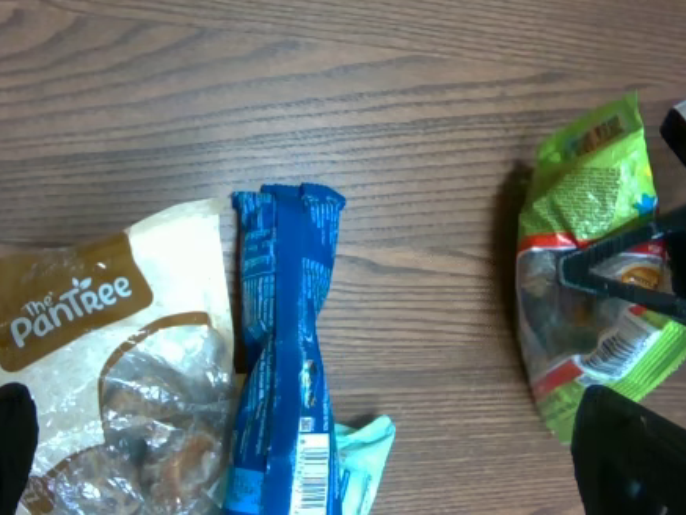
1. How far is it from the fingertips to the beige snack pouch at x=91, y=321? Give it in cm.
16.1
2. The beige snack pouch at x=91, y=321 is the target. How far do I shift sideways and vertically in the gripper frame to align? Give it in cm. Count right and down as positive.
(-9.2, 6.3)
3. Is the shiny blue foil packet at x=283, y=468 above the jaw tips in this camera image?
no
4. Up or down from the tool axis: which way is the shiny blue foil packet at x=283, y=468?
down
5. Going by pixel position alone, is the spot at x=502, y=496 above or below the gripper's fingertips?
below
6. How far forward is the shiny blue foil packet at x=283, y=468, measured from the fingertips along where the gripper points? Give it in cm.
8.4
